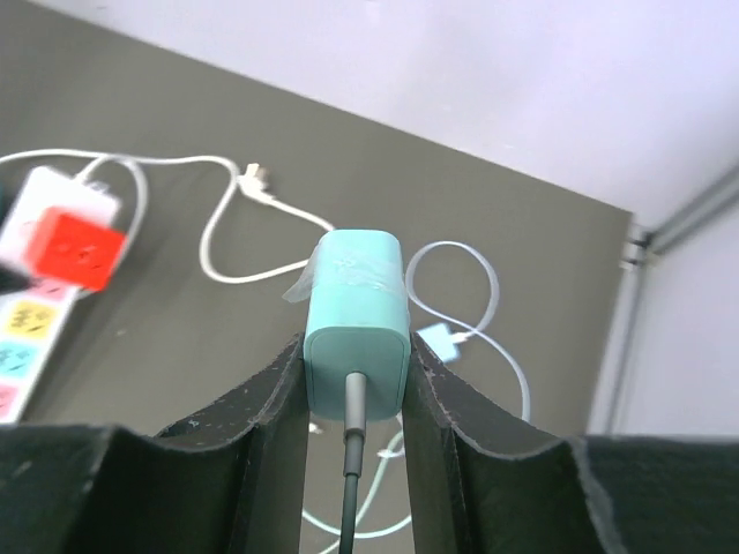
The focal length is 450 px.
Question: distance camera the plug seen at <355, 302>
[A] 12 cm
[B] 8 cm
[C] 17 cm
Answer: [A] 12 cm

Question: farther from camera: pixel <554, 410> than pixel <580, 46>?
[A] No
[B] Yes
Answer: [B] Yes

Question: Between pixel <86, 438> and pixel <164, 226>, what's closest to the camera?
[A] pixel <86, 438>
[B] pixel <164, 226>
Answer: [A] pixel <86, 438>

